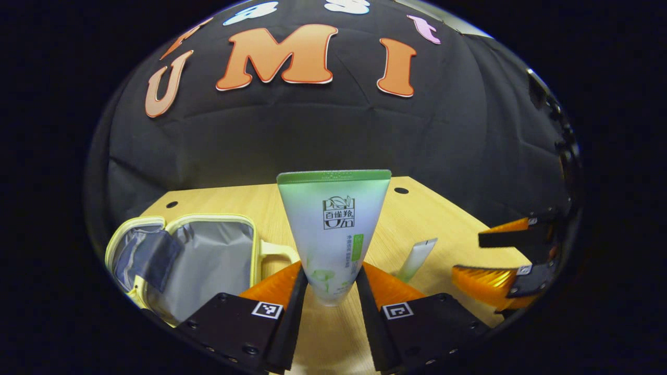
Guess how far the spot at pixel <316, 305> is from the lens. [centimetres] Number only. 18.1
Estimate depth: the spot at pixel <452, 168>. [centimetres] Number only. 69.9
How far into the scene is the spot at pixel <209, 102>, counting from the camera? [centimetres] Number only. 36.1
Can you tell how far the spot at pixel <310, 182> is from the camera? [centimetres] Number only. 6.7
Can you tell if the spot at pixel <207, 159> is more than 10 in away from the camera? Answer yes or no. yes
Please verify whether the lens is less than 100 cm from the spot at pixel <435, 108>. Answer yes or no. yes
